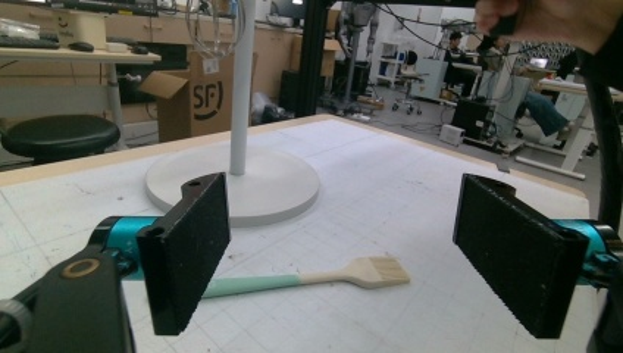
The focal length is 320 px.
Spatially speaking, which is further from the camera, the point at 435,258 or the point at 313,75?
the point at 313,75

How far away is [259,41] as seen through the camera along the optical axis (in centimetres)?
307.2

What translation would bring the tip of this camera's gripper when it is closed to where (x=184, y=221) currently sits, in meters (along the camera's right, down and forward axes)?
(-0.039, 0.003, -0.041)

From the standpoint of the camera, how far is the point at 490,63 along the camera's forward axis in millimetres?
3388

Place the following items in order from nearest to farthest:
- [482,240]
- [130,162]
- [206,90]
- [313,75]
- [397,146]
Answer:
[482,240], [130,162], [397,146], [313,75], [206,90]

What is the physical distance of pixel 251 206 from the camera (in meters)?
0.332

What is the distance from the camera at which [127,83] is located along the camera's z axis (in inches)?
93.70

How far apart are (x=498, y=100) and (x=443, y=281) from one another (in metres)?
3.289

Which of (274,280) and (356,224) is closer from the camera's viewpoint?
(274,280)

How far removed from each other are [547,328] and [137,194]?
0.371 m

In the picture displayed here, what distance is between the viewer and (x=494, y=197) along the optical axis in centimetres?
8.4

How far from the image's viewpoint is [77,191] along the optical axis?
33.9cm

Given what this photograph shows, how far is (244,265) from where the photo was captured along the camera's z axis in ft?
0.874

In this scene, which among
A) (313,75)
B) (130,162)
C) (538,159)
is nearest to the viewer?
(130,162)

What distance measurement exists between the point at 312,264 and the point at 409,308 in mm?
86

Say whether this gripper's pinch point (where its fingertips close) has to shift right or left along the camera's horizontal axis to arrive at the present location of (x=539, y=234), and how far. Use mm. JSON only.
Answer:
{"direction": "right", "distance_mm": 39}

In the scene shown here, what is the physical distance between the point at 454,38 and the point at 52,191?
4990 millimetres

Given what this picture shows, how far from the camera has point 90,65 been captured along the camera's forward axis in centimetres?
189.6

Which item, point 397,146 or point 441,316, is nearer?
point 441,316

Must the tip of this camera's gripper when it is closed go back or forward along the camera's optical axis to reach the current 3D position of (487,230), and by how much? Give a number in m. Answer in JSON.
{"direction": "back", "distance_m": 0.027}

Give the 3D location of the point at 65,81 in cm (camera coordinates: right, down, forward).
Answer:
(-142.5, -54.6, 183.0)

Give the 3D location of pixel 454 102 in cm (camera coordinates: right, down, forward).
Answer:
(212.7, -109.6, 472.5)

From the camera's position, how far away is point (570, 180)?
2489 millimetres

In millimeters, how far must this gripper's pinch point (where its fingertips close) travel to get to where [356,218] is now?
251

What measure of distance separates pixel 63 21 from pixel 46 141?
0.804 meters

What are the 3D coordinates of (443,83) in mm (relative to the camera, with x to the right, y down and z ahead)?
(1987, -1405, 4810)

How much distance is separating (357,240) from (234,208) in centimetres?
12.9
